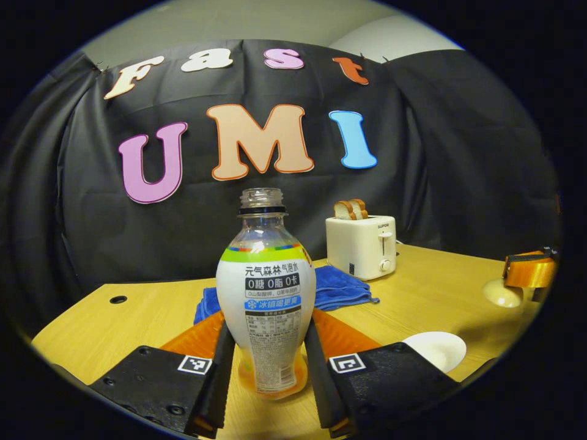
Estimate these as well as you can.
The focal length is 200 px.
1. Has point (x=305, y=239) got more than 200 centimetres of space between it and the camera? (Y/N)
N
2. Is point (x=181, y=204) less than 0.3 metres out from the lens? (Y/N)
N
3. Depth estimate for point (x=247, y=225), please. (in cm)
10.8 centimetres
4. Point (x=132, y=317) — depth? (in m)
0.255 metres
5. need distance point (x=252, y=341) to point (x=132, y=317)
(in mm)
381 millimetres
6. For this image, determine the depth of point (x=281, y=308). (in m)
0.090 metres
